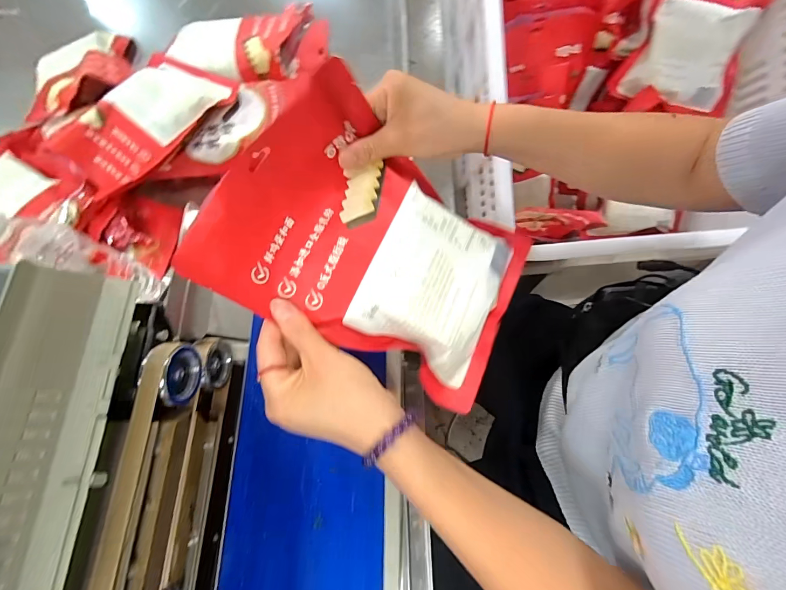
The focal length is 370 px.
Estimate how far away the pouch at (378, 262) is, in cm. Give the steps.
Edges: (202, 203), (491, 352)
True size: about 28.0 cm
Size in pixels = sqrt((491 - 202)^2 + (352 - 203)^2) = 325 px
Distance from the camera = focal length * true size / size in pixels = 370 * 28.0 / 325 = 31.9 cm
